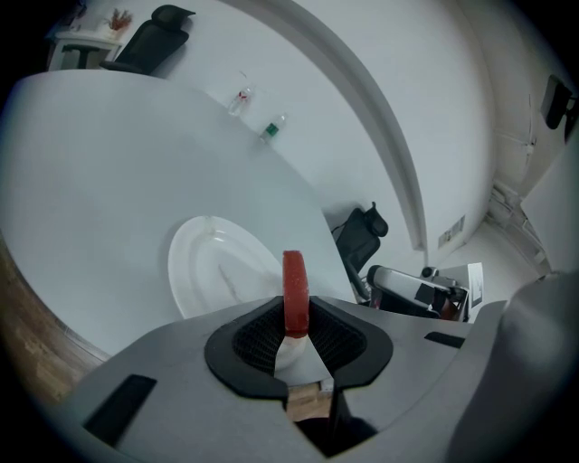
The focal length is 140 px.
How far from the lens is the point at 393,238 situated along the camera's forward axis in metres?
1.409

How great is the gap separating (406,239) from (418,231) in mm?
175

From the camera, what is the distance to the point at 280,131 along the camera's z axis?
74.9 cm

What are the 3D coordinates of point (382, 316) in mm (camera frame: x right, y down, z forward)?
(51, 48, 62)

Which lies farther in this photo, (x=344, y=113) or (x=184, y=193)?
(x=344, y=113)

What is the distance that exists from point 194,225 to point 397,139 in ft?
3.924

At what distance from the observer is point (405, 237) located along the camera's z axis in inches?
55.87

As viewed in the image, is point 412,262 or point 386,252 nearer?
point 386,252

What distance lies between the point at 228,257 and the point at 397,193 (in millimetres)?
1431

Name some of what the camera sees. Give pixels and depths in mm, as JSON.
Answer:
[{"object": "plate", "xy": [217, 265], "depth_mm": 119}]

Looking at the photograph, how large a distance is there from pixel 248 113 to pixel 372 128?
0.820 m

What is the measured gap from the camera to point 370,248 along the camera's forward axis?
1129mm

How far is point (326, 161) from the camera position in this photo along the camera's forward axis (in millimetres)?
884

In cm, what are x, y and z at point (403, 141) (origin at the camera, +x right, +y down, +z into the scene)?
(74.3, -59.9, 65.8)

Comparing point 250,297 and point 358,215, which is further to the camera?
point 358,215

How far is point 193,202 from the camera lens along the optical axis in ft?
0.470

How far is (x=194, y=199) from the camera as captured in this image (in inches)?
5.75

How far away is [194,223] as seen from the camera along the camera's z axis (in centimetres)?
11.8
